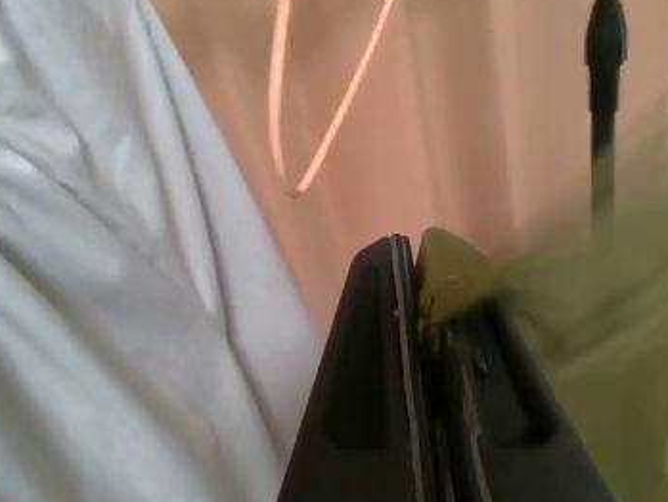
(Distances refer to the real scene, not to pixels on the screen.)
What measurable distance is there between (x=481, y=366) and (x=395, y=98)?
765 millimetres

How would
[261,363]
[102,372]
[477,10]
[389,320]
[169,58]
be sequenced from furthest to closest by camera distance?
[477,10]
[261,363]
[169,58]
[102,372]
[389,320]

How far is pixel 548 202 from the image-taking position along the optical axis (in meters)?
1.077

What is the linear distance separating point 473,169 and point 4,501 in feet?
2.607

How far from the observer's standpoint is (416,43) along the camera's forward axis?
0.803m

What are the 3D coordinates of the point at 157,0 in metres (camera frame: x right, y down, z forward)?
(-0.170, -0.240, 0.621)

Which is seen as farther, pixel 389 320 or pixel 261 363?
pixel 261 363

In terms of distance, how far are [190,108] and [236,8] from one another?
21.4cm

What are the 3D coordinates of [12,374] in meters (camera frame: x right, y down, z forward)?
(-0.159, 0.061, 0.312)

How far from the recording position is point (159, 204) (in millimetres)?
441

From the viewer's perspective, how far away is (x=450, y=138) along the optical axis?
905 mm

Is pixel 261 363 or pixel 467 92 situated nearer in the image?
pixel 261 363

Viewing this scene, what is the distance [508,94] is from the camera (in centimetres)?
91.7

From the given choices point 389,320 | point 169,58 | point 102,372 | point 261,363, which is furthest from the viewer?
point 261,363

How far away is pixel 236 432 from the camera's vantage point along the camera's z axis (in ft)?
1.698

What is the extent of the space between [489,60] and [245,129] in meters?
0.366

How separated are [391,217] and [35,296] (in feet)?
2.124

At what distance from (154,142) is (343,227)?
460 millimetres

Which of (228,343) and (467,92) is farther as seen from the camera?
(467,92)

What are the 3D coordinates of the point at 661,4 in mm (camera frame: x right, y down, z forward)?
(517, -390, 984)

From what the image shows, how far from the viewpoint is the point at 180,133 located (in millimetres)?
499

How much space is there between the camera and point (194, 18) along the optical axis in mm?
648

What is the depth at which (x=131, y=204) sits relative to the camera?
0.412m
